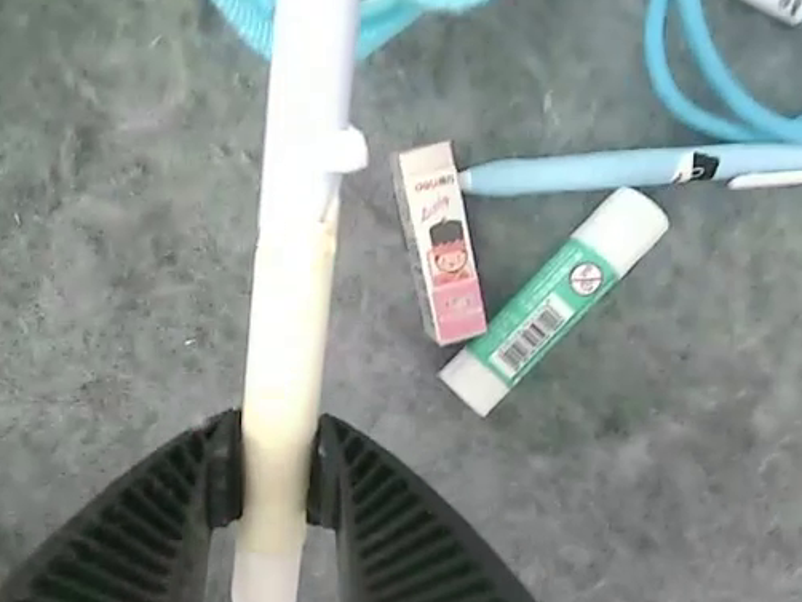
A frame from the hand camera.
the small eraser span (cm)	5.9
the small eraser_width (cm)	1.8
the small eraser distance to camera (cm)	21.3
